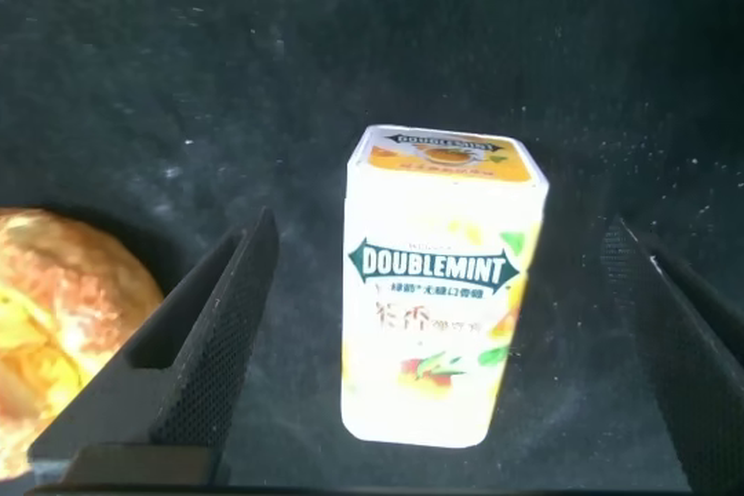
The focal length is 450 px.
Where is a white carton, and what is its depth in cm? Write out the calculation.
Location: (434, 283)
Endpoints: (343, 279), (522, 295)
Size in pixels = sqrt((522 - 343)**2 + (295 - 279)**2) = 180 px
Real size ~ 3.8 cm
Distance = focal length * real size / size in pixels = 450 * 3.8 / 180 = 9.5 cm
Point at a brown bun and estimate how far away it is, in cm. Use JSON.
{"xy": [44, 324], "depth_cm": 11.7}
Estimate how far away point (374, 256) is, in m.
0.092
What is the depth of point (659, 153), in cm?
12.1
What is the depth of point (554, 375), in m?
0.158
